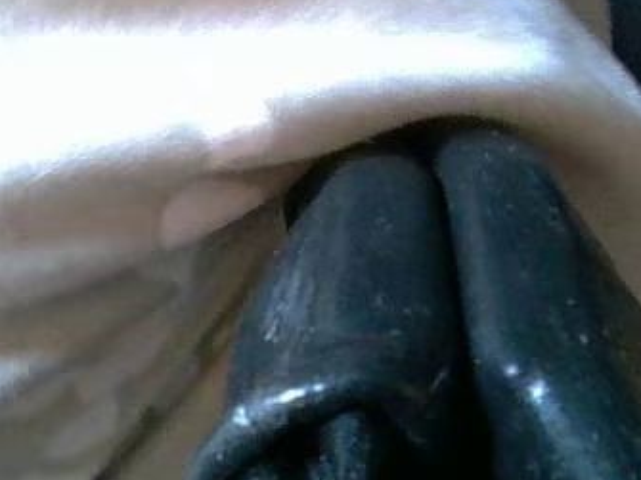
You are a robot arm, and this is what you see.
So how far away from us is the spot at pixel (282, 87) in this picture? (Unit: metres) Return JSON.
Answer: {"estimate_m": 0.069}
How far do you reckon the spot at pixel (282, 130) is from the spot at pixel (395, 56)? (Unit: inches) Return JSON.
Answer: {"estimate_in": 0.5}
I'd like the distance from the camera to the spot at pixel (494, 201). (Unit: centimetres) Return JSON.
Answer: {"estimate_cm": 6.2}
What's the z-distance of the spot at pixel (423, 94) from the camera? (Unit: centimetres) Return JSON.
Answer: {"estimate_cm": 6.9}
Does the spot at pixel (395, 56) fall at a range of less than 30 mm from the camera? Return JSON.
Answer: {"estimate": false}
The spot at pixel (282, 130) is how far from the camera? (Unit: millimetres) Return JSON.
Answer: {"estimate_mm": 68}
